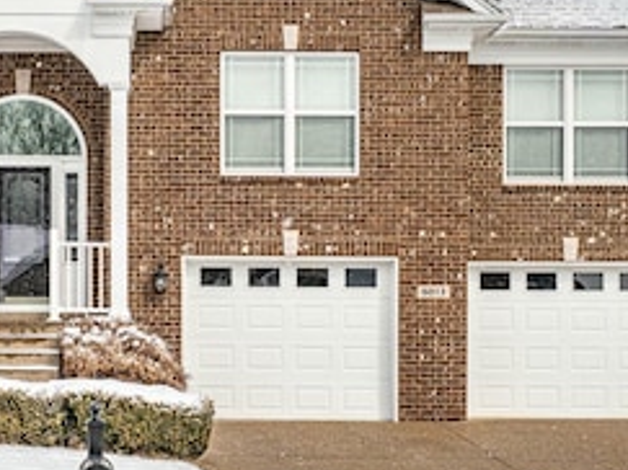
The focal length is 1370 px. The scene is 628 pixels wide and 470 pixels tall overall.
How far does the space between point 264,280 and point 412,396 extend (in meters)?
2.61

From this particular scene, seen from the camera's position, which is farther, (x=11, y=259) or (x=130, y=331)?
(x=11, y=259)

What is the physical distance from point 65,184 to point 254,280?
3044mm

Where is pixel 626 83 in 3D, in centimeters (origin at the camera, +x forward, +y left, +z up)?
(2055, -453, 220)

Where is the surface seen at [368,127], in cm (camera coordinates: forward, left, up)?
(1917, -74, 149)

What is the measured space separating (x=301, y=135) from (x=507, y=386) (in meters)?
4.73

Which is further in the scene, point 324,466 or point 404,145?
point 404,145

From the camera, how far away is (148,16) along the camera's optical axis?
1809 centimetres

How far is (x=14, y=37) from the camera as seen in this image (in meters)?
18.0

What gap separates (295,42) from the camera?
19.1 meters

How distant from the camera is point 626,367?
20.3m

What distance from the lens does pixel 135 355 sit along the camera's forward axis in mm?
15903

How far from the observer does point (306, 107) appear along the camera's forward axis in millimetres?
19150

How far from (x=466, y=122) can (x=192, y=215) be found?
4039 millimetres

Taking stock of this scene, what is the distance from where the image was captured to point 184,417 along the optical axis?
14.2m

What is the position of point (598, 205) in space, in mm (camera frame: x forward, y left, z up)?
(20289, -4084, 424)

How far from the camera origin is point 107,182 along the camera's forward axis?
62.1ft

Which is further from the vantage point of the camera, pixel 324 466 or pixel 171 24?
pixel 171 24

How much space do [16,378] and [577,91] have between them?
30.5 ft

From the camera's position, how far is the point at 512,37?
20.1 m

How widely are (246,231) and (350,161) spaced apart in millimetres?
1754
